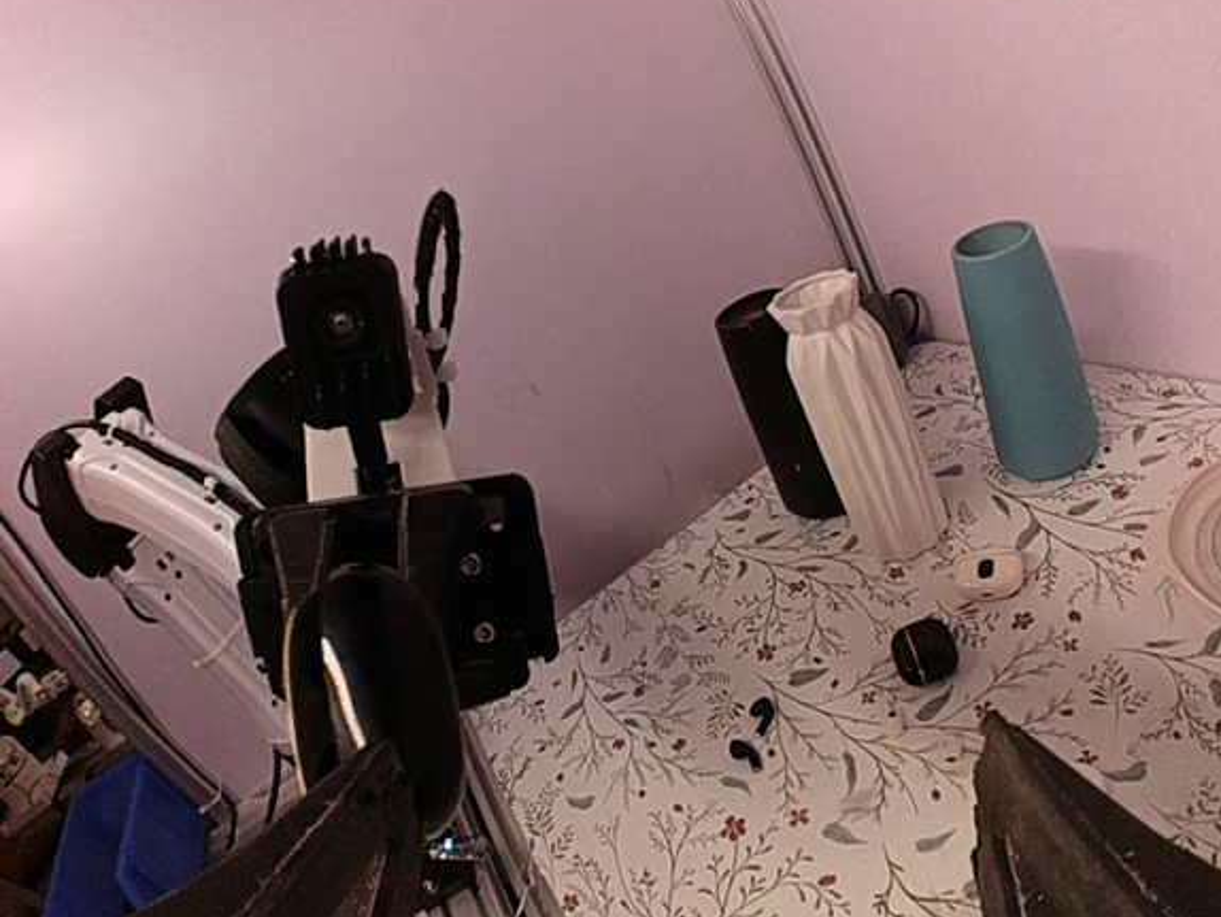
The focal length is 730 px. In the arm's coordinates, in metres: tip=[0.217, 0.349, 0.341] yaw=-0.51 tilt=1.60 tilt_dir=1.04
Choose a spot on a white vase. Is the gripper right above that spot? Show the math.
White vase: pixel (843, 371)
Spot straight below the gripper: below the picture
Error right in the picture ≈ 0.064 m
Error up in the picture ≈ 0.415 m
Picture right, in the arm's axes = (cos(yaw), sin(yaw)) = (cos(-0.51), sin(-0.51)) = (0.873, -0.488)
Picture up, in the arm's axes = (-sin(yaw), cos(yaw)) = (0.488, 0.873)
Move = error right · picture right + error up · picture up = 0.064 · (0.873, -0.488) + 0.415 · (0.488, 0.873) = (0.258, 0.331) m
Target = tip + move = (0.217, 0.349) + (0.258, 0.331) = (0.475, 0.680) m
Distance to move = √(0.258² + 0.331²) = 0.420 m
Lined up (within 0.02 m)? 0.420 ≥ 0.02, so no
